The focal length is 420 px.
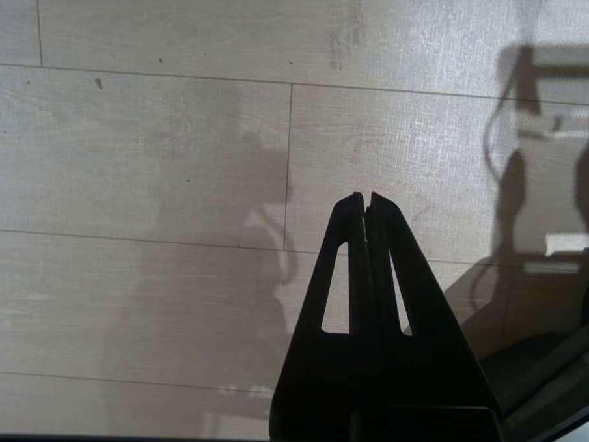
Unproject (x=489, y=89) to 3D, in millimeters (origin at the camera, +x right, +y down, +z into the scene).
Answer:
(220, -148, 458)

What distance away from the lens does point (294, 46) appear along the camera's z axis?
1.547ft

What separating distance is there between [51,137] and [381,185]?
0.40 meters

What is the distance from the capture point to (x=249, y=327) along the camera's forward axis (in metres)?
0.55

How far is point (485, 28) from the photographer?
44.5cm

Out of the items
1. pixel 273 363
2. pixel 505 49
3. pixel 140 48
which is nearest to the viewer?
pixel 505 49

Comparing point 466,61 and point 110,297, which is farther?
point 110,297

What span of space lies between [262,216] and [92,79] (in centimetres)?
24.8

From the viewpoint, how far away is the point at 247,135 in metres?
0.50

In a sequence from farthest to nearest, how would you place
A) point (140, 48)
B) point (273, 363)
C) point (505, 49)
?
point (273, 363), point (140, 48), point (505, 49)

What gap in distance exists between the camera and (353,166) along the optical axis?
19.35 inches

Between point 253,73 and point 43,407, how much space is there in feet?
1.73

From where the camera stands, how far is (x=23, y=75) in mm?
510

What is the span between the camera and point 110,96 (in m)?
0.50

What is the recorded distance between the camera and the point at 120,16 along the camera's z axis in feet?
1.59

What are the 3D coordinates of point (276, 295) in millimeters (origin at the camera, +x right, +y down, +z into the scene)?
(-21, 93, 533)

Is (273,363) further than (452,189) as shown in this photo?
Yes

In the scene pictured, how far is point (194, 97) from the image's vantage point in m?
0.49

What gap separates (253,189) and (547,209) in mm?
350

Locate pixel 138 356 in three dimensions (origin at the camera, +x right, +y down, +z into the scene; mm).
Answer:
(-203, 178, 569)

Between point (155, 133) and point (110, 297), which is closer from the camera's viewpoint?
point (155, 133)

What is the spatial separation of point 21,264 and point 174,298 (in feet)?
0.65

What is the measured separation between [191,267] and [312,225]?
16.0 centimetres
